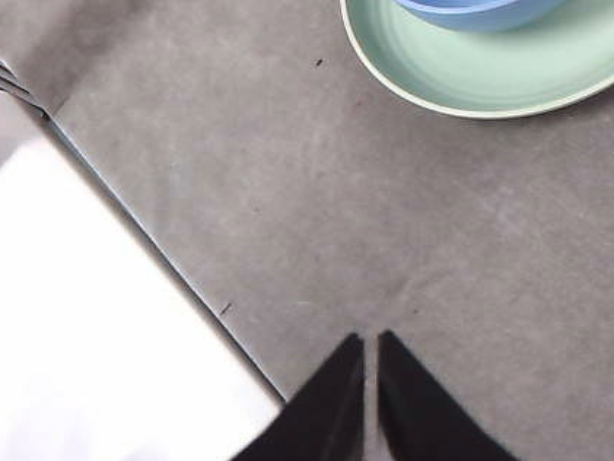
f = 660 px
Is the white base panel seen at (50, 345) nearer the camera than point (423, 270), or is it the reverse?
That's point (423, 270).
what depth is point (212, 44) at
I'd estimate 44.6 centimeters.
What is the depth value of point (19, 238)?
It's about 47.8 centimeters away.
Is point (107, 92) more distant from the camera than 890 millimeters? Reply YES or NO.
NO
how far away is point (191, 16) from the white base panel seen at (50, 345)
About 23.7 centimeters apart.
